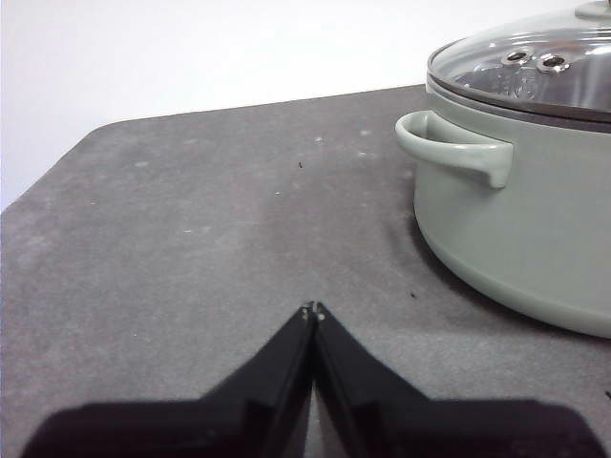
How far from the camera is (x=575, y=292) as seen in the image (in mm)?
231

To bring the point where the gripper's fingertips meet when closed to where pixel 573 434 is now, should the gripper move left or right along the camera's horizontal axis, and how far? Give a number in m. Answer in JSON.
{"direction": "right", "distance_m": 0.031}

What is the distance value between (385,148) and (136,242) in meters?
0.307

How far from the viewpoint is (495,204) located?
23.9 centimetres

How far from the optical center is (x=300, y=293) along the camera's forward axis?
324 millimetres

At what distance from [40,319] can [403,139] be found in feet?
0.974

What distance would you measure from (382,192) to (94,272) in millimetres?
279

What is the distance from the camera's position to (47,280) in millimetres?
374

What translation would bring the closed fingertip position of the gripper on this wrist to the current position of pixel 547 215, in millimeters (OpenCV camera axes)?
(119, -34, 88)

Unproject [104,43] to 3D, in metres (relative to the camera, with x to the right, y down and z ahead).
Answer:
(-0.332, -0.297, 0.695)

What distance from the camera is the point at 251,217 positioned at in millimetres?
430

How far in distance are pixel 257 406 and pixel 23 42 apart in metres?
0.828

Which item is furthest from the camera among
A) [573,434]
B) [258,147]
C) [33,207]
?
[258,147]

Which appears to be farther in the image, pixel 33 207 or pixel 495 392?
pixel 33 207

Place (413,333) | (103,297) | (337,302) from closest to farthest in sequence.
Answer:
(413,333), (337,302), (103,297)

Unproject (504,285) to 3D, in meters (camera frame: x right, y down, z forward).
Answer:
(0.114, 0.034, 0.259)

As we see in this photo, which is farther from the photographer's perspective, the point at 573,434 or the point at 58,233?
the point at 58,233

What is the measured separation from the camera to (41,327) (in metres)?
0.322

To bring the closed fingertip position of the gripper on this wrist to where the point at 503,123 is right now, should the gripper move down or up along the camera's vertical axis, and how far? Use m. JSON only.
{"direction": "up", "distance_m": 0.080}

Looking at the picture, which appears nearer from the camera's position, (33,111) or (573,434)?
(573,434)

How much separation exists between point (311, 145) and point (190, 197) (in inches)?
7.02

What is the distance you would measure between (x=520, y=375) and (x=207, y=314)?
0.678ft

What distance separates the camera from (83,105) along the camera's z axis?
29.15 inches

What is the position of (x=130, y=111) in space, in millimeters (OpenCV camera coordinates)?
(-315, -205, 753)

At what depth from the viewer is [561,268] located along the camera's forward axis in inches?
9.03

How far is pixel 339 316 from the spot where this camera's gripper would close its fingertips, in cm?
17.1

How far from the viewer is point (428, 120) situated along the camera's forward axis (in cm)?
27.0
